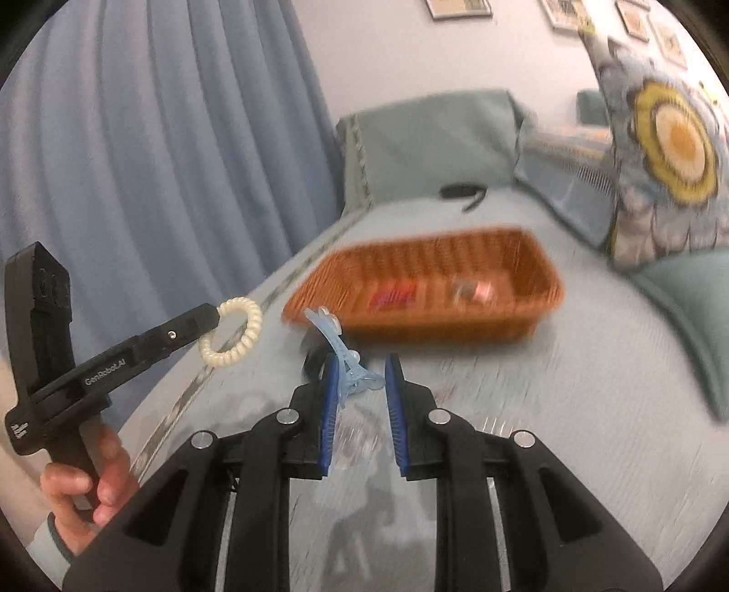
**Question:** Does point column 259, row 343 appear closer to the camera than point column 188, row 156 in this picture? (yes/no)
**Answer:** yes

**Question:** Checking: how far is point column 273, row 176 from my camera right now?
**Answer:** 829 mm

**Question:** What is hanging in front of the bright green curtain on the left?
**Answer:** The curtain is greyish-blue, not bright green.

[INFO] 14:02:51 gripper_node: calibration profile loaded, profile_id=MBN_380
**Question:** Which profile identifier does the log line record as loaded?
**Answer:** The log line records the profile identifier MBN_380.

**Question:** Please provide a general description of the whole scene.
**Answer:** The scene shows an indoor area with a pale, fabric-like surface on which an orange-brown open container holds a few small items. Cushions are arranged behind and to the right, a long curtain hangs on the left, and frames are mounted on the wall. In the foreground are dark gripper jaws with blue tips, while a hand holds another black gripping device with a cream-coloured ring at its end.

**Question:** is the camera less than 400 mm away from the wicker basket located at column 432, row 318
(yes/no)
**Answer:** yes

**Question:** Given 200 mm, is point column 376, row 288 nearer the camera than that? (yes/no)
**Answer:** no

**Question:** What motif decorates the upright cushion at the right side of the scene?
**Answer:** A large yellow flower.

